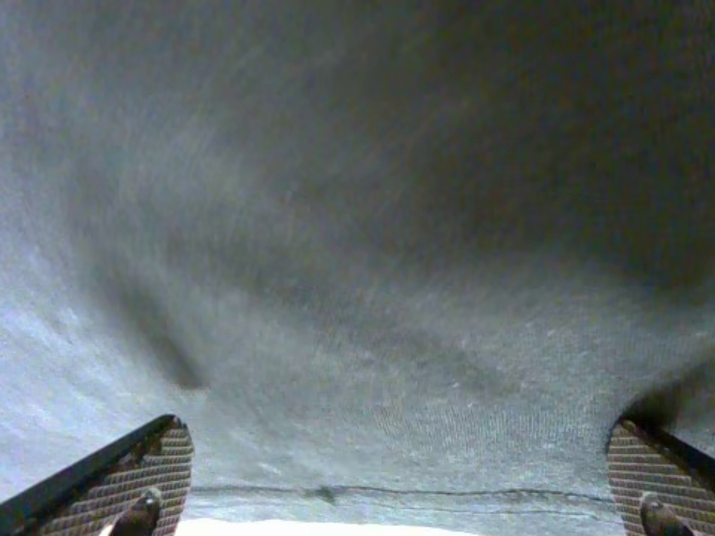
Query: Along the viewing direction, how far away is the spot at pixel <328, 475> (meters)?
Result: About 0.124 m.
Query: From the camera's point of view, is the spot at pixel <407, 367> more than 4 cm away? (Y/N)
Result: Y
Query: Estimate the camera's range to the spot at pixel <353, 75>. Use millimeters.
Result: 57 mm or so.
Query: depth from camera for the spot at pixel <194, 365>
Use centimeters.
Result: Around 10.2 cm.
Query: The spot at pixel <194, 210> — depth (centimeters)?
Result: Around 7.5 cm.
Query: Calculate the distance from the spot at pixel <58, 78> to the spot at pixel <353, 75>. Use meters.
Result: That's roughly 0.039 m.
